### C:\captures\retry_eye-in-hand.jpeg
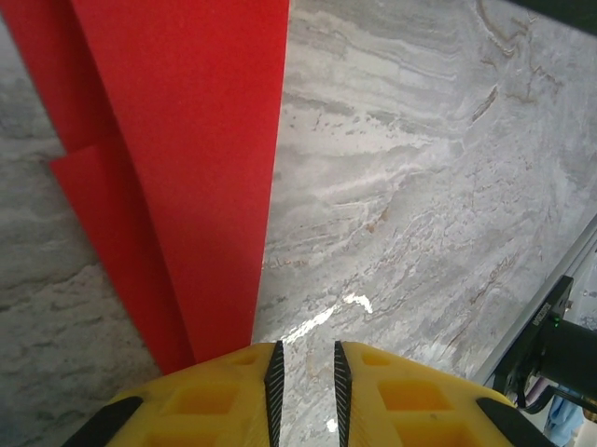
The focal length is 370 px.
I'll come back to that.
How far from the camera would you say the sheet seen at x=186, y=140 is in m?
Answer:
The sheet seen at x=186, y=140 lies at roughly 0.068 m from the camera.
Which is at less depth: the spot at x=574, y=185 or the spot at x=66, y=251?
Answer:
In the comparison between the spot at x=574, y=185 and the spot at x=66, y=251, the closer to the camera is the spot at x=66, y=251.
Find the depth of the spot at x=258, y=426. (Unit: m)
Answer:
The camera sees the spot at x=258, y=426 at a depth of 0.059 m.
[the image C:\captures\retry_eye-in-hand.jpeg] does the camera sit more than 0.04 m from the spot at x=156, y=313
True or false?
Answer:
true
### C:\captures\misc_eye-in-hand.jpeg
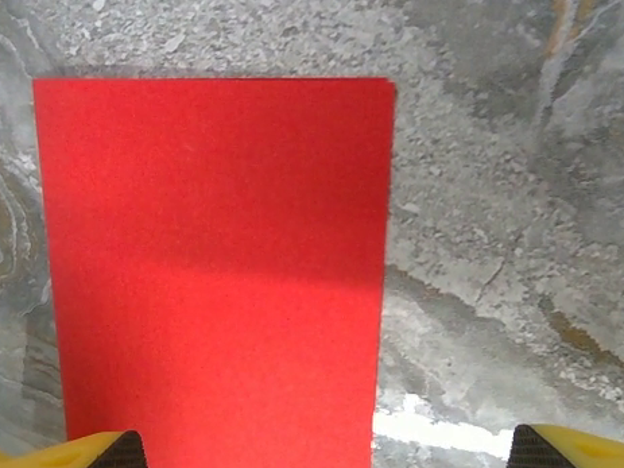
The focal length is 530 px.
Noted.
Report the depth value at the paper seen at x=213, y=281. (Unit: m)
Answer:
The z-distance from the camera to the paper seen at x=213, y=281 is 0.133 m.
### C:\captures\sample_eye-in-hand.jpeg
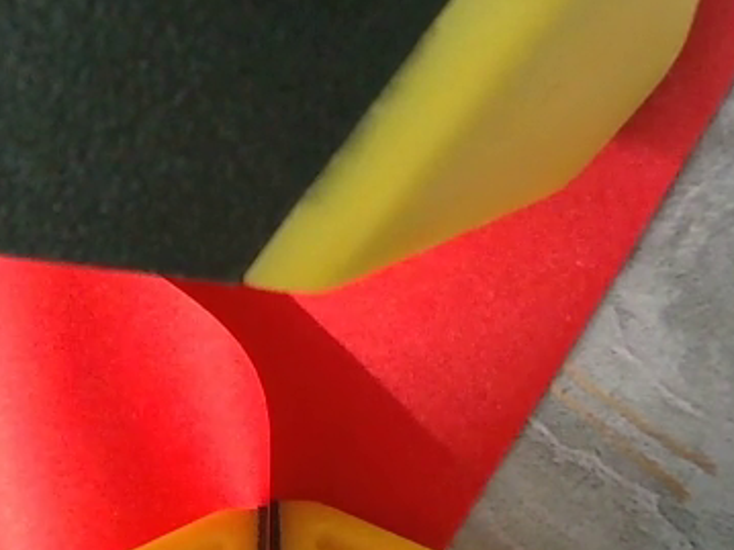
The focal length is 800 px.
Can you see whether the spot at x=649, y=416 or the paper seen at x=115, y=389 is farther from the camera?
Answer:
Between the paper seen at x=115, y=389 and the spot at x=649, y=416, the one that lies farther from the camera is the paper seen at x=115, y=389.
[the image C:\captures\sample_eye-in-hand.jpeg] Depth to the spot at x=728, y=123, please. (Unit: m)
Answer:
The spot at x=728, y=123 appears at a camera distance of 0.078 m.
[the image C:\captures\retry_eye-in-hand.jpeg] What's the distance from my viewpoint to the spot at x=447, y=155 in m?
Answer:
The camera sees the spot at x=447, y=155 at a depth of 0.145 m.
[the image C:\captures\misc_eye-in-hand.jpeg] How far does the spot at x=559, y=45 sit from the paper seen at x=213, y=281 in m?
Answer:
The actual distance between the paper seen at x=213, y=281 and the spot at x=559, y=45 is close to 0.092 m.
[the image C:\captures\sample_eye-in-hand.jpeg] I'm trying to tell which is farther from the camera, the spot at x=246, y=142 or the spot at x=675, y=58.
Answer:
Between the spot at x=246, y=142 and the spot at x=675, y=58, the one lying at greater depth is the spot at x=675, y=58.
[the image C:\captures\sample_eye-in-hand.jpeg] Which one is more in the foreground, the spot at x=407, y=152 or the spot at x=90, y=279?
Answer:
Of the spot at x=90, y=279 and the spot at x=407, y=152, the one nearer the lens is the spot at x=407, y=152.
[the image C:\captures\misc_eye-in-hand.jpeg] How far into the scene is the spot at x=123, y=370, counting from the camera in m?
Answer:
The camera is separated from the spot at x=123, y=370 by 0.150 m.
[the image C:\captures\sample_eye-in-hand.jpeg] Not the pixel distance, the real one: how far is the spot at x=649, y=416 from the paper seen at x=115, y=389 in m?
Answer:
distance from the spot at x=649, y=416 to the paper seen at x=115, y=389 is roughly 0.064 m
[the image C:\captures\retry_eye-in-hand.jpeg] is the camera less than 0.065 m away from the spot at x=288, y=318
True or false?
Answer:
false
